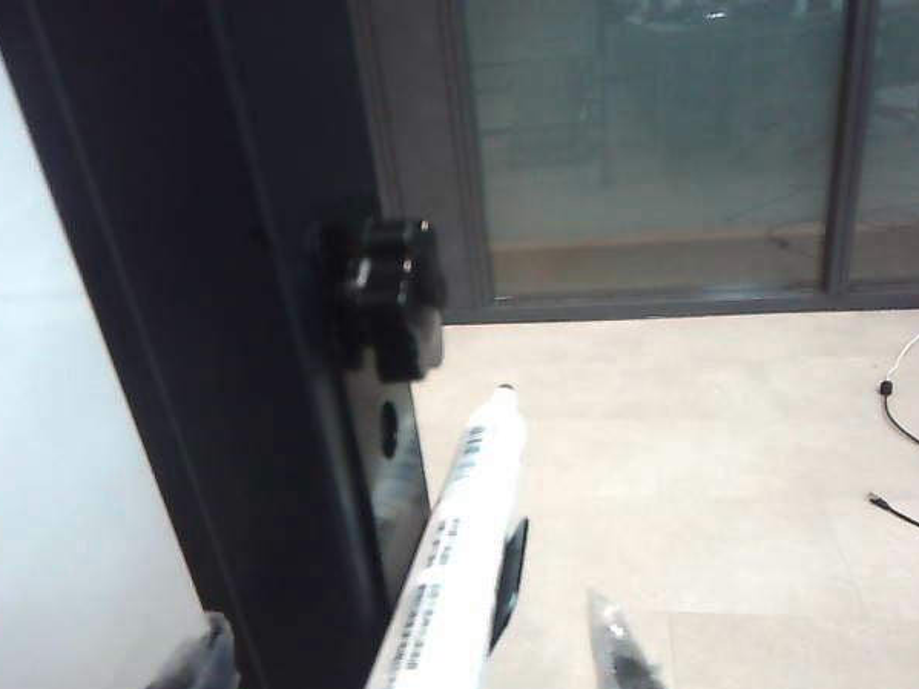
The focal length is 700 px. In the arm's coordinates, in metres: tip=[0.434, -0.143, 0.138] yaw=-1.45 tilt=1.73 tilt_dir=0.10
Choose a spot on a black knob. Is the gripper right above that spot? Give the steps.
Black knob: pixel (385, 293)
Spot straight below the gripper: (413, 639)
Gap right in the image ≈ 0.002 m
Gap up in the image ≈ 0.009 m
Image right, in the arm's axes = (cos(yaw), sin(yaw)) = (cos(-1.45), sin(-1.45)) = (0.121, -0.993)
Image up, in the arm's axes = (-sin(yaw), cos(yaw)) = (0.993, 0.121)
Move = gap right · image right + gap up · image up = 0.002 · (0.121, -0.993) + 0.009 · (0.993, 0.121) = (0.009, -0.001) m
Target = tip + move = (0.434, -0.143) + (0.009, -0.001) = (0.443, -0.144) m
Distance to move = √(0.009² + (-0.001)²) = 0.009 m
Lined up (within 0.02 m)? 0.009 < 0.02, so yes
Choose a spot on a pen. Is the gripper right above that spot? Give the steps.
Pen: pixel (456, 583)
Spot straight below the gripper: (413, 639)
Gap right in the image ≈ 0.005 m
Gap up in the image ≈ 0.011 m
Image right, in the arm's axes = (cos(yaw), sin(yaw)) = (cos(-1.45), sin(-1.45)) = (0.121, -0.993)
Image up, in the arm's axes = (-sin(yaw), cos(yaw)) = (0.993, 0.121)
Move = gap right · image right + gap up · image up = 0.005 · (0.121, -0.993) + 0.011 · (0.993, 0.121) = (0.012, -0.004) m
Target = tip + move = (0.434, -0.143) + (0.012, -0.004) = (0.446, -0.147) m
Distance to move = √(0.012² + (-0.004)²) = 0.013 m
Lined up (within 0.02 m)? 0.013 < 0.02, so yes
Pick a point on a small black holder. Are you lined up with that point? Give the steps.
Small black holder: pixel (511, 583)
Spot straight below the gripper: (413, 639)
Gap right in the image ≈ 0.014 m
Gap up in the image ≈ 0.015 m
Image right, in the arm's axes = (cos(yaw), sin(yaw)) = (cos(-1.45), sin(-1.45)) = (0.121, -0.993)
Image up, in the arm's axes = (-sin(yaw), cos(yaw)) = (0.993, 0.121)
Move = gap right · image right + gap up · image up = 0.014 · (0.121, -0.993) + 0.015 · (0.993, 0.121) = (0.017, -0.012) m
Target = tip + move = (0.434, -0.143) + (0.017, -0.012) = (0.451, -0.155) m
Distance to move = √(0.017² + (-0.012)²) = 0.021 m
Lined up (within 0.02 m)? 0.021 ≥ 0.02, so no
